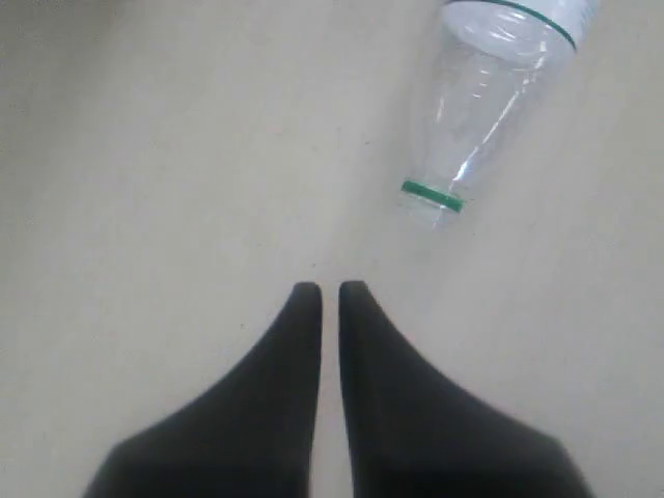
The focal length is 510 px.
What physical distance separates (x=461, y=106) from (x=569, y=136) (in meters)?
0.059

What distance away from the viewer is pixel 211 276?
0.295 meters

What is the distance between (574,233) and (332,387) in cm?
15.5

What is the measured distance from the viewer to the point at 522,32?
0.277 metres

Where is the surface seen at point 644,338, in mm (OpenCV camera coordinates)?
(163, 58, 267)

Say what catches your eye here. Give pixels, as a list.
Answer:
- plastic water bottle (488, 93)

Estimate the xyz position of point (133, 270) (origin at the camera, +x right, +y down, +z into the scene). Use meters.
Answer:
(-0.115, 0.026, 0.300)

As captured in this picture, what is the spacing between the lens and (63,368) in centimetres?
30.4

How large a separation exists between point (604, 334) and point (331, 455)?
0.160 meters

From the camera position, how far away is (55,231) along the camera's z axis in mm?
306

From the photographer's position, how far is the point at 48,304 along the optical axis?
306mm

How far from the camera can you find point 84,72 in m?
0.307

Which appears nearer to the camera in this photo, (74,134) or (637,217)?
(637,217)

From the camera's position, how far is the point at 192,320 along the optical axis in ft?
0.970

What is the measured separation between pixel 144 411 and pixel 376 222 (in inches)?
6.78

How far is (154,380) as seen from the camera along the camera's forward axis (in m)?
0.297
